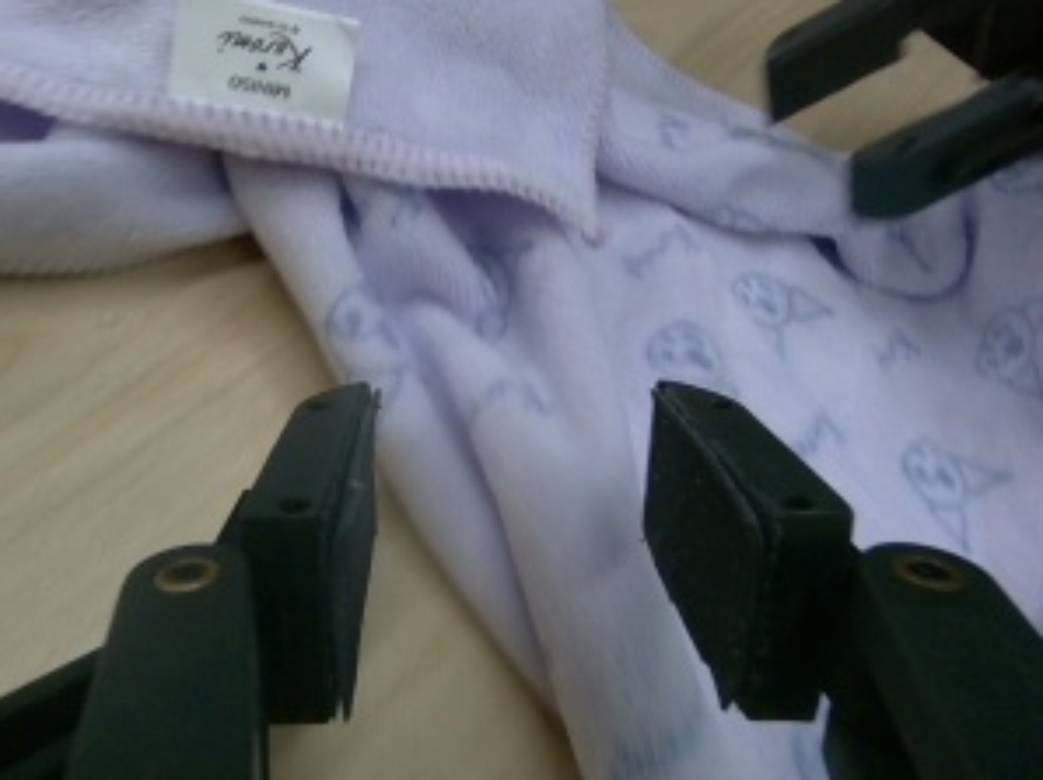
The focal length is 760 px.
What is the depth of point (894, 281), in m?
0.210
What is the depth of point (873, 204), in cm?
18.0
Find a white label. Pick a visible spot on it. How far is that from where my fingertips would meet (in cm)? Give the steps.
Where the fingertips would meet: at (506, 446), depth ≈ 11.4 cm
White label: at (267, 47), depth ≈ 14.4 cm
Forward = object depth - fingertip depth = 14.4 - 11.4 = 3.0 cm
Right of the fingertips ≈ -4.3 cm
Down from the fingertips ≈ -7.4 cm
Total distance = sqrt(forward^2 + right^2 + down^2) = sqrt(3.0^2 + (-4.3)^2 + (-7.4)^2) = 9.1 cm
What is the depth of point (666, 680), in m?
0.098
